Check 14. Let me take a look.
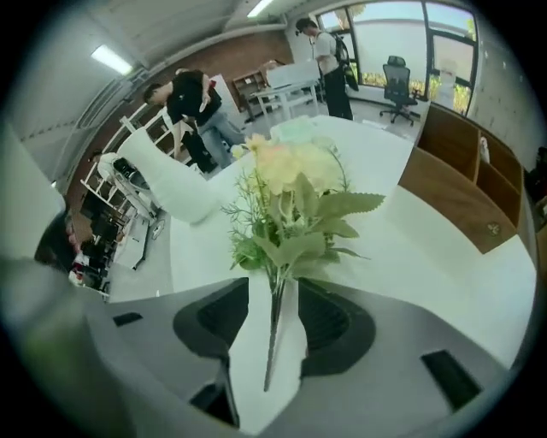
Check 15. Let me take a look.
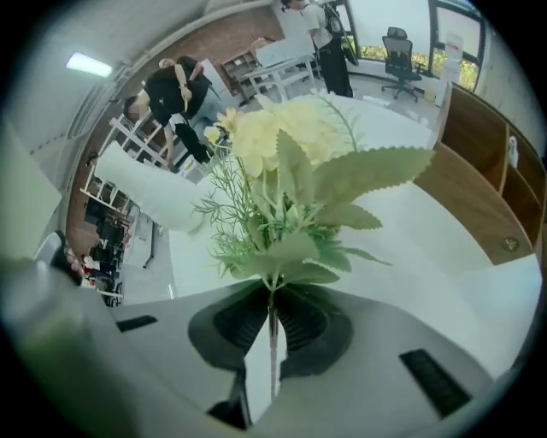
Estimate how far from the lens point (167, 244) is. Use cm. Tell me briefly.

163cm or so.

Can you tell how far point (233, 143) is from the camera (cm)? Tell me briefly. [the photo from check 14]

Its depth is about 147cm.

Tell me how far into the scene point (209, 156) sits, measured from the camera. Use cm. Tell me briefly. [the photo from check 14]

Depth: 210cm.

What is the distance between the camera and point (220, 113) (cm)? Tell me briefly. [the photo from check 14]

I'd estimate 116cm.

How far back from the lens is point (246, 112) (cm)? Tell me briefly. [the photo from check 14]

Roughly 304cm.

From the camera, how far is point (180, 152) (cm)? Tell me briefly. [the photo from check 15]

That's 275cm.

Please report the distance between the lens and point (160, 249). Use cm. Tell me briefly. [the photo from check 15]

It's about 167cm away.

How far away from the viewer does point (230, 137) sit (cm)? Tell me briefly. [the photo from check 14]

It's roughly 139cm from the lens.

